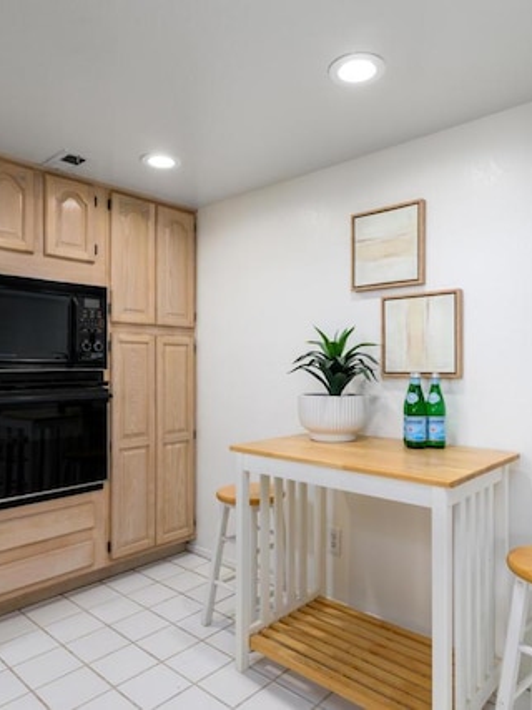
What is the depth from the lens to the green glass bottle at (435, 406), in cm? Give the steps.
Edge pixels: (435, 373), (437, 448)
True size across the view ≈ 30.1 cm
Size in pixels = √((437 − 435)² + (448 − 373)²) = 75 px
Focal length ≈ 490 px
Distance = focal length × true size / size in pixels = 490 × 30.1 / 75 = 196.7 cm
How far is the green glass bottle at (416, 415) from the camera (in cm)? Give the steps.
Edge pixels: (415, 373), (415, 448)
True size across the view ≈ 30.9 cm
Size in pixels = 448 − 373 = 75 px
Distance = focal length × true size / size in pixels = 490 × 30.9 / 75 = 201.9 cm
